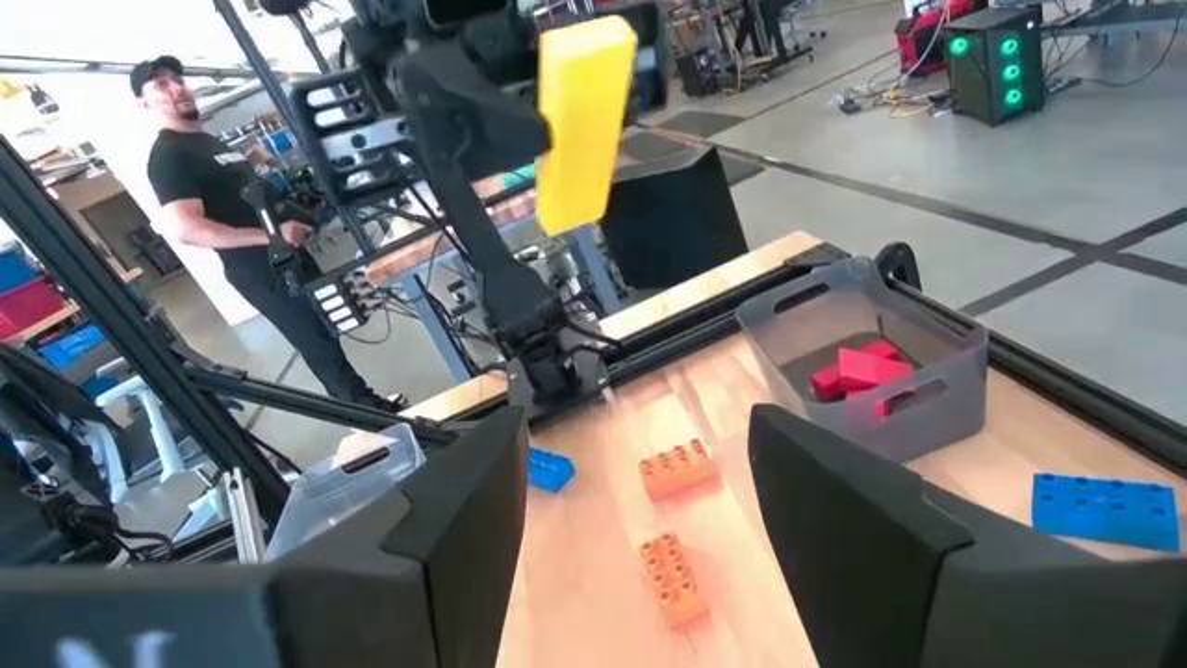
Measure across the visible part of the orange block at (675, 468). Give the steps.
Actual size ≈ 5.9 cm
Edges: (644, 481), (709, 456)
Size in the image = √((709 - 644)² + (481 - 456)²) = 70 px
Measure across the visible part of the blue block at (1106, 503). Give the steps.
Actual size ≈ 3.6 cm
Edges: (1103, 540), (1109, 479)
Size in the image = √((1109 - 1103)² + (540 - 479)²) = 61 px
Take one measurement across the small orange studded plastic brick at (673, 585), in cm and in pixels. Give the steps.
Actual size ≈ 6.3 cm
Edges: (653, 540), (689, 620)
Size in the image = √((689 - 653)² + (620 - 540)²) = 88 px
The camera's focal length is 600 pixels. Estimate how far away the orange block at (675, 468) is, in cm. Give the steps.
Distance = focal length · actual size / size in the image = 600 · 5.9 / 70 = 50.6 cm
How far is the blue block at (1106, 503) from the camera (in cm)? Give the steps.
Distance = focal length · actual size / size in the image = 600 · 3.6 / 61 = 35.4 cm
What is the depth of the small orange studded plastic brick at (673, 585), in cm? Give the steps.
Distance = focal length · actual size / size in the image = 600 · 6.3 / 88 = 43.0 cm
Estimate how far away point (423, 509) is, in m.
0.066
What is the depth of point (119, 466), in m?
2.064
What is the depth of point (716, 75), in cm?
557.1
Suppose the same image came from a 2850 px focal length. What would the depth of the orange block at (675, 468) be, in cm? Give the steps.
Distance = focal length · actual size / size in the image = 2850 · 5.9 / 70 = 240.2 cm
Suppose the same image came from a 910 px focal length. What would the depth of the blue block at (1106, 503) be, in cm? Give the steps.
Distance = focal length · actual size / size in the image = 910 · 3.6 / 61 = 53.7 cm
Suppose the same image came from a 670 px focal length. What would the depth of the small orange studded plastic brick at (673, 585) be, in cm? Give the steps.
Distance = focal length · actual size / size in the image = 670 · 6.3 / 88 = 48.0 cm
